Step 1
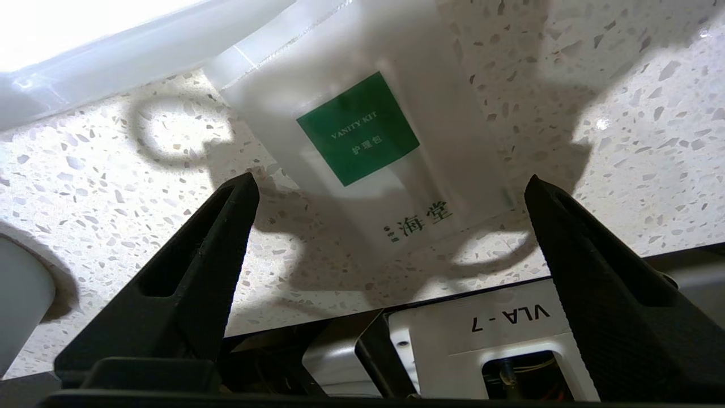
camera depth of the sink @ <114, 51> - 10.3 cm
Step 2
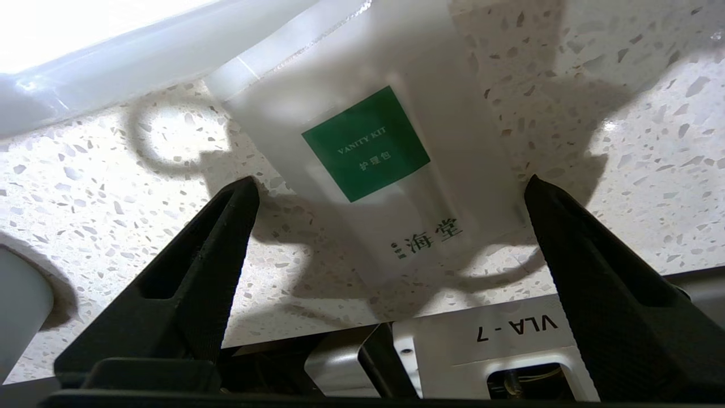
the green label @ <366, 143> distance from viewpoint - 11.4 cm
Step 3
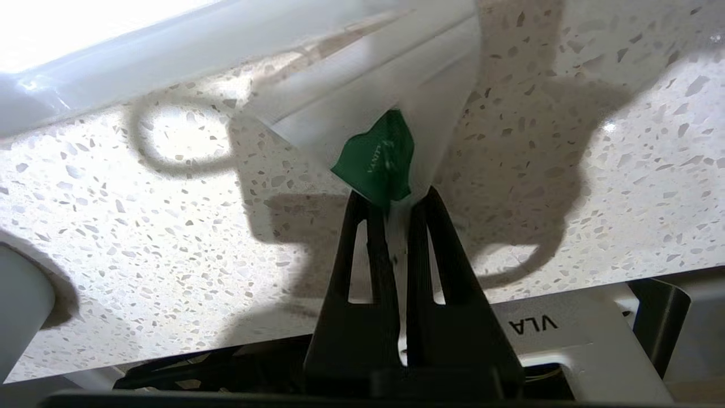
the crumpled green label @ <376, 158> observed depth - 10.9 cm
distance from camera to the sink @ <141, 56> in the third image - 9.9 cm
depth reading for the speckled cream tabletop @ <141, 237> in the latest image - 14.2 cm
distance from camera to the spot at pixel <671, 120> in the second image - 11.0 cm
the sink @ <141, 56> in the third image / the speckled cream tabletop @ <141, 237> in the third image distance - 7.2 cm
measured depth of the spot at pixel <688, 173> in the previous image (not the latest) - 12.3 cm
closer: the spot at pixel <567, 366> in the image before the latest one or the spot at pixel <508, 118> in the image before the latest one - The spot at pixel <508, 118> in the image before the latest one
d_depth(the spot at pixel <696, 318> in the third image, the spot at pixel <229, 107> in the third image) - 17.3 cm
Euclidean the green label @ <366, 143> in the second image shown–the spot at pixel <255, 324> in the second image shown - 11.3 cm
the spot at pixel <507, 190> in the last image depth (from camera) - 12.7 cm
